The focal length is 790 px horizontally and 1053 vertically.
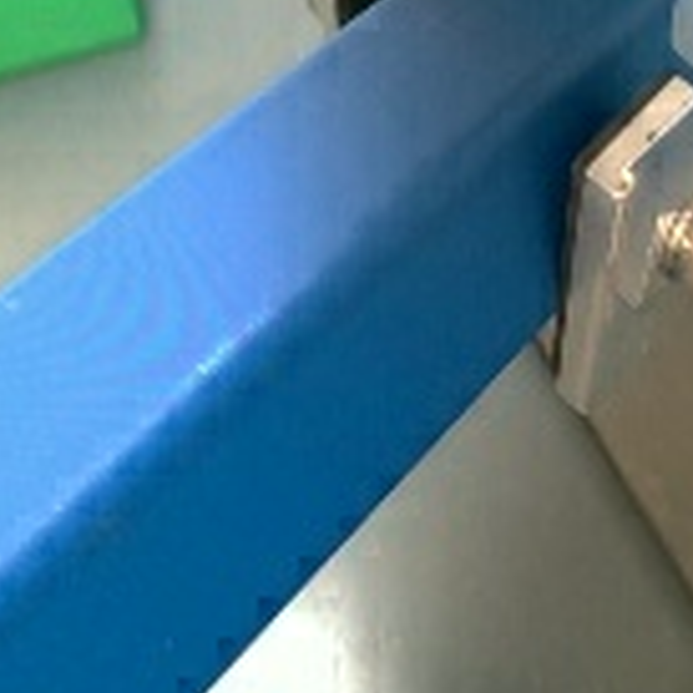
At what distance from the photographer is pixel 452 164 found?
0.343 ft

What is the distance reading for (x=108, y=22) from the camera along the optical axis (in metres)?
0.402

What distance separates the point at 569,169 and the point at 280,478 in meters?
0.057

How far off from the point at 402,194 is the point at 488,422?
0.205m

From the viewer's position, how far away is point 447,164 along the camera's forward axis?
0.343 feet

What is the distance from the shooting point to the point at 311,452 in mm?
102

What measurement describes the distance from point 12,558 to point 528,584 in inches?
8.48

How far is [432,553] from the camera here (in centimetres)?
27.8

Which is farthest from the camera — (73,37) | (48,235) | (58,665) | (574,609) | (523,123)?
(73,37)

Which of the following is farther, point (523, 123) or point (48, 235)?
point (48, 235)

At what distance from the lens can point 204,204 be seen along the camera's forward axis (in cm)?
10.5

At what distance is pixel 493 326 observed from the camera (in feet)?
0.392

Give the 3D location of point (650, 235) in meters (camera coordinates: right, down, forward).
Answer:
(0.042, -0.012, 0.105)

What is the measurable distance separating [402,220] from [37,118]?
33.6 centimetres

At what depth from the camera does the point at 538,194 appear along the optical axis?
0.116 meters

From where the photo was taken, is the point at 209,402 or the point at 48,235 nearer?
the point at 209,402

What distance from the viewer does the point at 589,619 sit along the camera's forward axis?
10.24 inches

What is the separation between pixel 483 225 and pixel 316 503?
0.121ft

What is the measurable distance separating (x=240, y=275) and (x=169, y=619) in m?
0.032

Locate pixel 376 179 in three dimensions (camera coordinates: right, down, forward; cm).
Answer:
(0.4, -1.6, 10.4)

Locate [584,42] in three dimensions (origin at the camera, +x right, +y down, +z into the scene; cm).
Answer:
(3.5, -3.4, 11.5)

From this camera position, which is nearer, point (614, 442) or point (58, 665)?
point (58, 665)

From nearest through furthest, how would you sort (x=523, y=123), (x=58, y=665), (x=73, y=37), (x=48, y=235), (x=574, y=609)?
(x=58, y=665)
(x=523, y=123)
(x=574, y=609)
(x=48, y=235)
(x=73, y=37)
